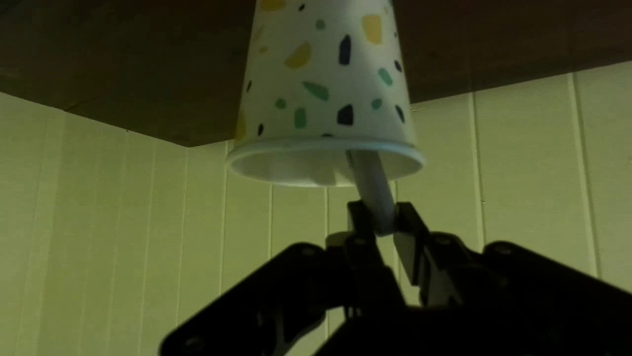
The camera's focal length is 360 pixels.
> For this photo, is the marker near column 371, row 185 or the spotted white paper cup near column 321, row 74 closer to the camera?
the spotted white paper cup
